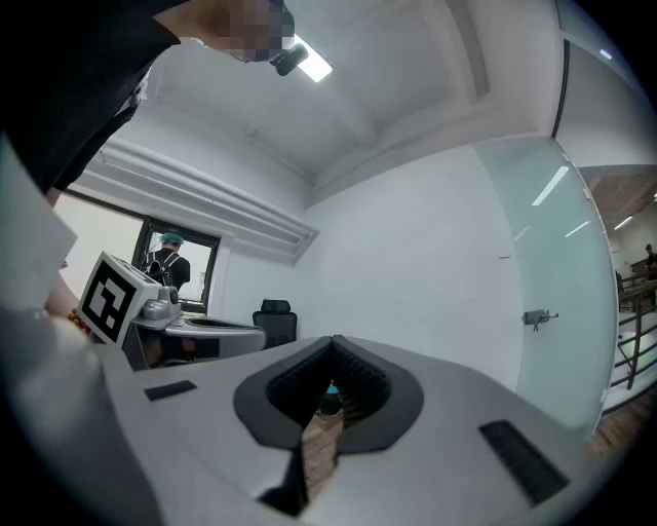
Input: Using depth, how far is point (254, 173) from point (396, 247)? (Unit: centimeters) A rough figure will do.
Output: 201 centimeters.
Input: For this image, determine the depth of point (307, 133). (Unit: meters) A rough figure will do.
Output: 1.86 meters.
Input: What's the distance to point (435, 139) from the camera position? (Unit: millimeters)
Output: 1252 millimeters.
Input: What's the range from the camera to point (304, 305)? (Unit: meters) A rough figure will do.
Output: 1.90 meters.
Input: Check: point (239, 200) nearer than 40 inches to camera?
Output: No.
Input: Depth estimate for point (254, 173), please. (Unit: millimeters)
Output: 1813 millimeters.
